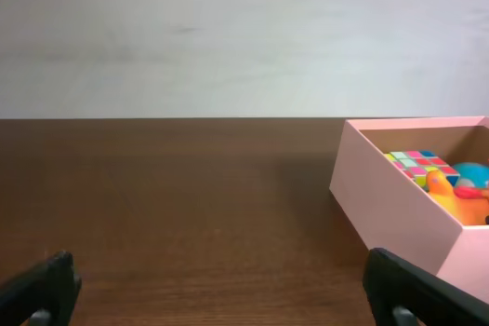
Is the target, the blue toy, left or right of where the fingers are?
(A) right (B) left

(A)

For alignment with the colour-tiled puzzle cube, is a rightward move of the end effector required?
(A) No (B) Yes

(B)

